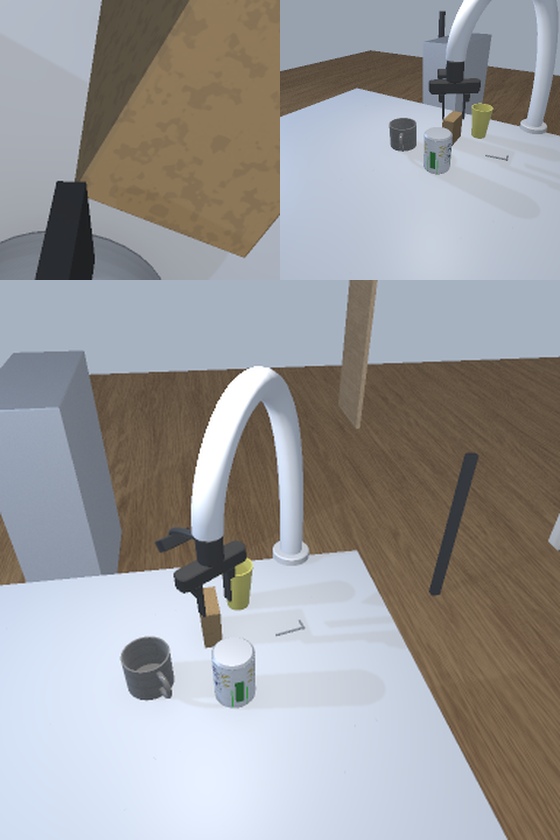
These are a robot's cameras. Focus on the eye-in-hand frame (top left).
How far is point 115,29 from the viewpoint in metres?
0.16

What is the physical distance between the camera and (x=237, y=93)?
4.89 inches

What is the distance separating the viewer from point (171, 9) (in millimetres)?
124

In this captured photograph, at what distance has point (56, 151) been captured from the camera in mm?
244
